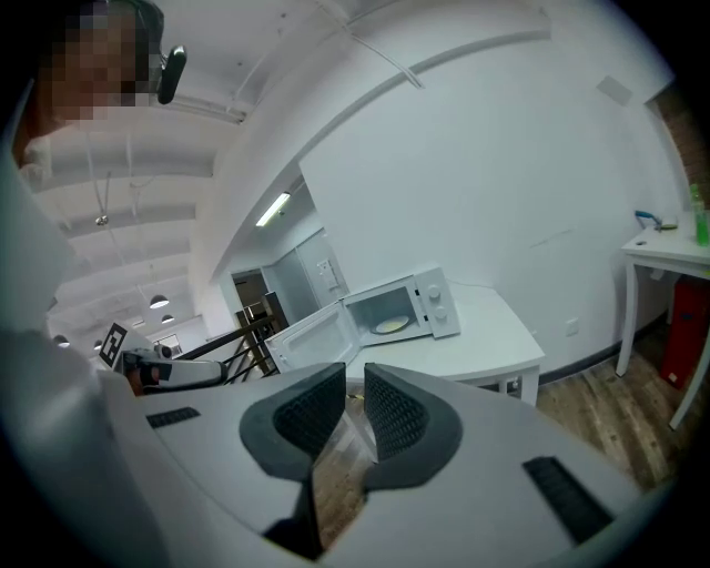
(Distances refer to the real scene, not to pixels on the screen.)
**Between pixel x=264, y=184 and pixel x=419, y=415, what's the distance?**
roughly 1.843 meters

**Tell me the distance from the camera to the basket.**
I don't see any basket in this image.

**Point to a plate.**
x=391, y=325

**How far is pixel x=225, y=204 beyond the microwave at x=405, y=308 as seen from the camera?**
That's about 1.035 meters.

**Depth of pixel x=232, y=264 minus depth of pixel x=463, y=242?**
Around 2.798 meters deeper.

